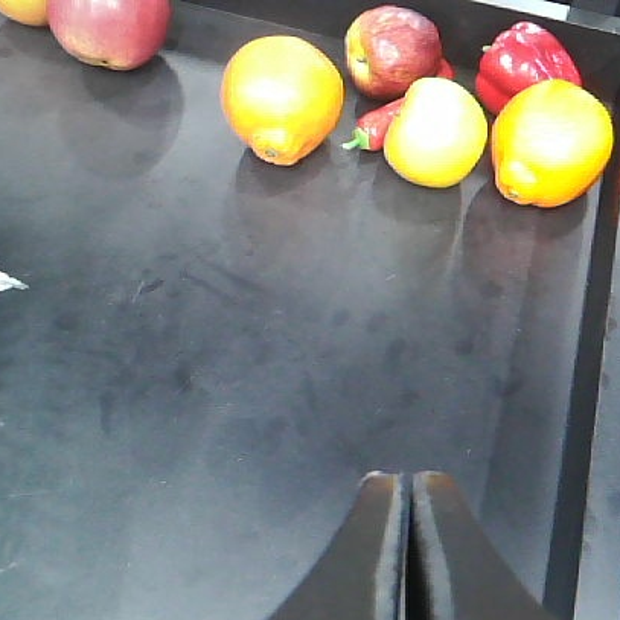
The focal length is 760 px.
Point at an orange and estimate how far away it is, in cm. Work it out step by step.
Pixel: (282, 92)
Edges: (240, 136), (322, 54)
Span in the image = √((322 − 240)² + (136 − 54)²) = 116 px
Real span ≈ 8.8 cm
Depth = focal length × real span / span in the image = 760 × 8.8 / 116 = 57.7 cm
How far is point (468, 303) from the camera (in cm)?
55.5
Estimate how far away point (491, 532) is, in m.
0.458
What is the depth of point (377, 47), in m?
0.616
